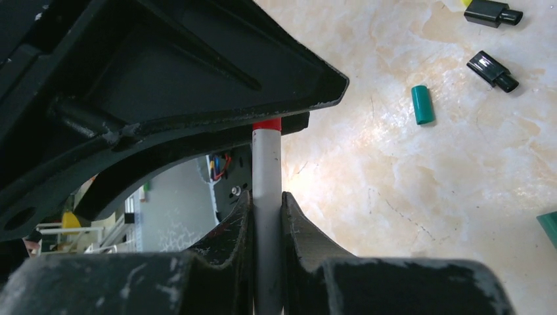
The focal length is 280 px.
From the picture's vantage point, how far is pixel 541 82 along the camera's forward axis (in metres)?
0.180

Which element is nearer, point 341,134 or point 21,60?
point 21,60

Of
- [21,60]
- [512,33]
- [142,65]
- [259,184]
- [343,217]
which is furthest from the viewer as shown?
[343,217]

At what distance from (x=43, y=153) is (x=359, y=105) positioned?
0.252 metres

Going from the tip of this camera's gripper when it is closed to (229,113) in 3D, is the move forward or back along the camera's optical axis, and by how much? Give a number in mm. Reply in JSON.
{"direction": "back", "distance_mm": 51}

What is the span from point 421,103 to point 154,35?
0.204 metres

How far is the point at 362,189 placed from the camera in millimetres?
268

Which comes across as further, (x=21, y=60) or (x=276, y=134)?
(x=276, y=134)

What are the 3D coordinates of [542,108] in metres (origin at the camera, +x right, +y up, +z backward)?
(0.168, 0.032, -0.179)

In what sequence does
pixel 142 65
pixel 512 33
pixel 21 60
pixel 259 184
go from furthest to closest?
1. pixel 512 33
2. pixel 259 184
3. pixel 142 65
4. pixel 21 60

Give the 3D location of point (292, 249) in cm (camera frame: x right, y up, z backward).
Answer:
(0.4, -2.4, -7.7)

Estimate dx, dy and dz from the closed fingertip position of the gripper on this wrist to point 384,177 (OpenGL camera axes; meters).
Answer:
(0.099, 0.004, -0.104)

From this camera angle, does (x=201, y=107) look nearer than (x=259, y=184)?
Yes

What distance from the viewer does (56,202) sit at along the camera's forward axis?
0.278 ft

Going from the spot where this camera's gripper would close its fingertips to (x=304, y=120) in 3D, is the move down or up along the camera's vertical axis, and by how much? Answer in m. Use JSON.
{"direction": "up", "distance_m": 0.042}

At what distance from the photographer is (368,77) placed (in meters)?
0.275

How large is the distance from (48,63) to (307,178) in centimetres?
26.8

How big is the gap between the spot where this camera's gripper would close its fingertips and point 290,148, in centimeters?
20.1

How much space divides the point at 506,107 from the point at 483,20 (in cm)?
6.6

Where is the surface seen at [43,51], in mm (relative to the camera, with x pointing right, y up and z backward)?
(-70, 32, -83)

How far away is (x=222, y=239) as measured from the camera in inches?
3.33

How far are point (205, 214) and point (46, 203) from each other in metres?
0.402

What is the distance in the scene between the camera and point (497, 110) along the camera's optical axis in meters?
0.196

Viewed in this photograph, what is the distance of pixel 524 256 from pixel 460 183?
0.058m

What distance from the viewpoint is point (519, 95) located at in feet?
0.615

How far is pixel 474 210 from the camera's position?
200 millimetres

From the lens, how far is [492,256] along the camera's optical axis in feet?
0.624
